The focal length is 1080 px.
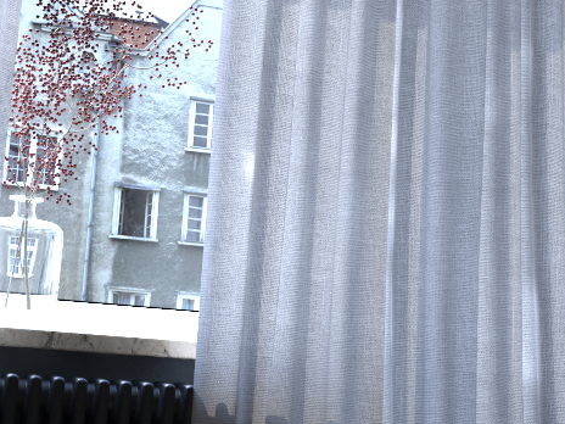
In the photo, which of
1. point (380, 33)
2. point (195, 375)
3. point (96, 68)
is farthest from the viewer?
point (96, 68)

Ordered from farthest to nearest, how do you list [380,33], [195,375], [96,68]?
1. [96,68]
2. [380,33]
3. [195,375]

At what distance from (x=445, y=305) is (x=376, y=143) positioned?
393 mm

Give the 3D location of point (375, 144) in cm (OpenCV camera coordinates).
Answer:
(20, -15, 238)

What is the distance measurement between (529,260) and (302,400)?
642 mm

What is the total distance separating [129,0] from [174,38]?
0.14m

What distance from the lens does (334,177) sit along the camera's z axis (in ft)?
7.71

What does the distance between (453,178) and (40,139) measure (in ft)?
3.03

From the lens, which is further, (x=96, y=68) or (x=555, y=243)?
(x=96, y=68)

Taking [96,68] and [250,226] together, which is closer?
[250,226]

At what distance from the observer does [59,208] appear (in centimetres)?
257

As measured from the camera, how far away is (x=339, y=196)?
2.39m

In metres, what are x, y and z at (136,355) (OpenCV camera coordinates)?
(-0.32, 0.31, 2.33)

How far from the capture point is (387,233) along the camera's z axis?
2.41 metres

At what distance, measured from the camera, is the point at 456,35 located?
249 centimetres

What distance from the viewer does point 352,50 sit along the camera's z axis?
2439 millimetres

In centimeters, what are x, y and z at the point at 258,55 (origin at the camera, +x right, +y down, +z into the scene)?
(-5, -34, 235)

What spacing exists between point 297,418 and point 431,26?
3.10ft

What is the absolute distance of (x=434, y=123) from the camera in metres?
2.48

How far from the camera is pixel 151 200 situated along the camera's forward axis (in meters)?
2.65

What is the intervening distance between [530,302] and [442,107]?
49 cm

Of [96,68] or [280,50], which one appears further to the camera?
[96,68]

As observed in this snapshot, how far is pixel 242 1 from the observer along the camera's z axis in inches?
92.4
